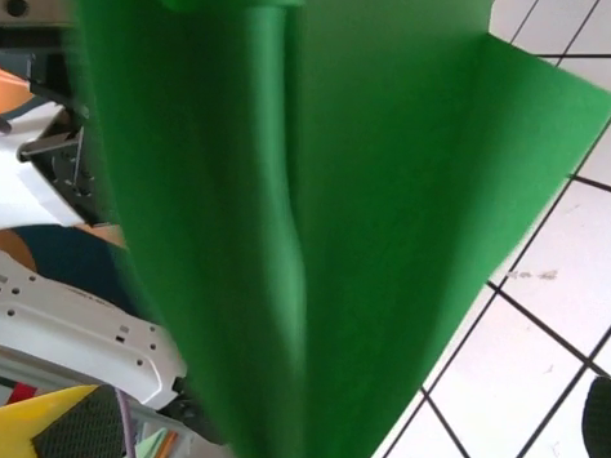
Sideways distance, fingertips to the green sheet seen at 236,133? Left: 17 mm.
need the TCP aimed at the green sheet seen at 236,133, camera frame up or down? Up.
